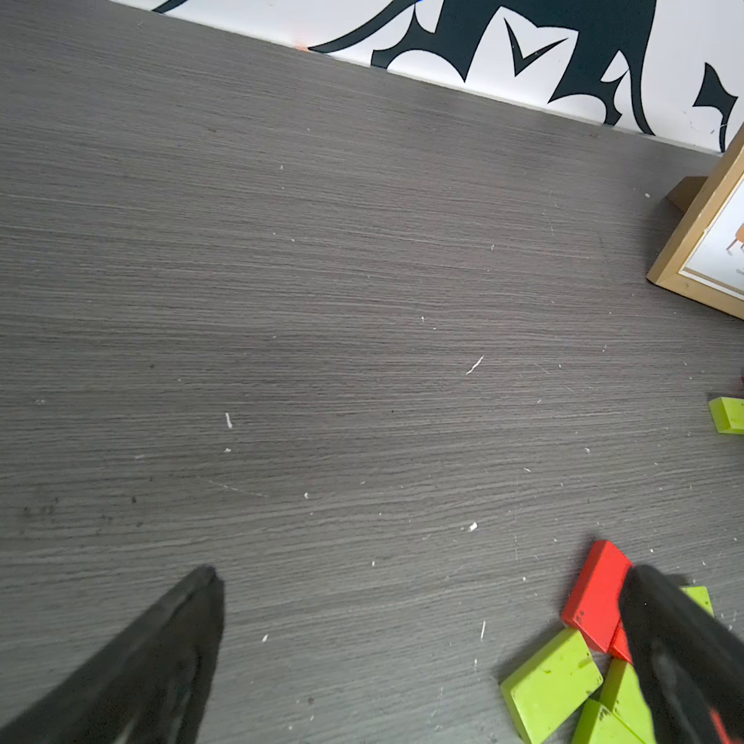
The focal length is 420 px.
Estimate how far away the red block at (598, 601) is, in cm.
27.4
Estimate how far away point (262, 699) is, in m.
0.218
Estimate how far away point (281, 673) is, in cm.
22.4
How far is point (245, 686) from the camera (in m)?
0.218
